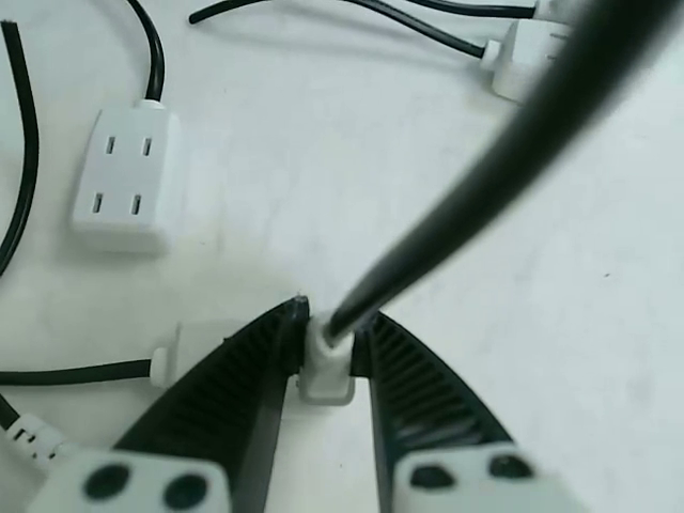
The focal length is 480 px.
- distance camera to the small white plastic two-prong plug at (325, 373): 12.3 centimeters
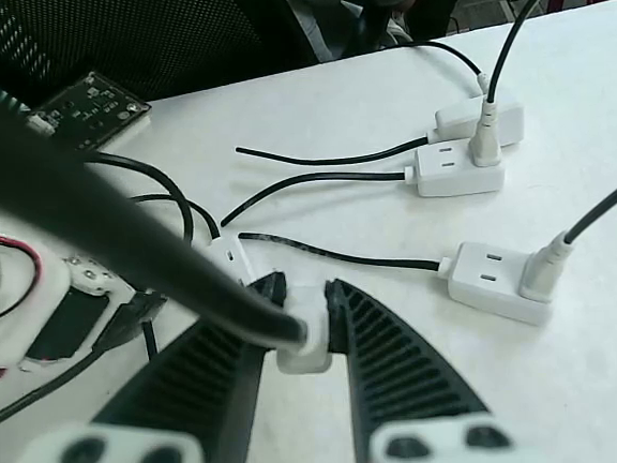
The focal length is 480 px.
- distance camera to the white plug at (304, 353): 12.0 centimeters
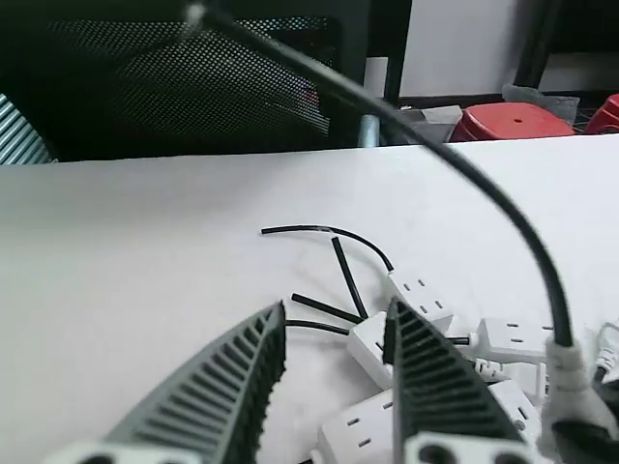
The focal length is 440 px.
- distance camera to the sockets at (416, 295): 29.8 centimeters
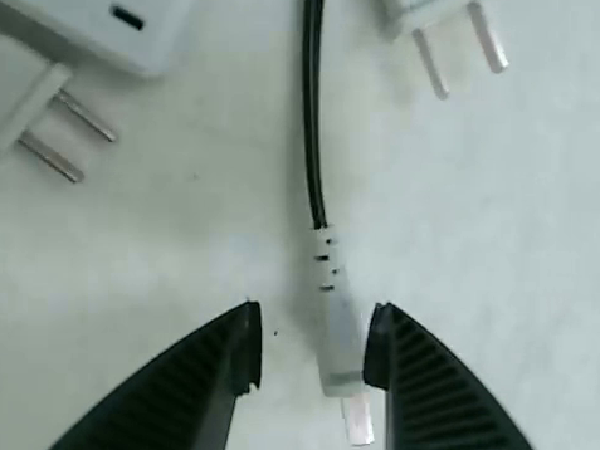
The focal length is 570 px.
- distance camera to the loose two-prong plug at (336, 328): 14.4 centimeters
